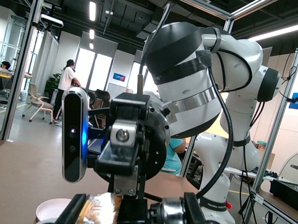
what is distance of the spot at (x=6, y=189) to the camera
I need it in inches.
Approximately 30.6 in.
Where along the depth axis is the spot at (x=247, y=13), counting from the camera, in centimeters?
138.2 cm.
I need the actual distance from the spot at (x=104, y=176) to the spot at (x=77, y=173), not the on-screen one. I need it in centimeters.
Best guess: 2.4 cm.
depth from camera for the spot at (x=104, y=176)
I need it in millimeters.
Looks like 171 mm.
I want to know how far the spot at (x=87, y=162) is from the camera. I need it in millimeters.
Close to 181 mm.
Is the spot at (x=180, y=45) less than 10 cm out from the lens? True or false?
False
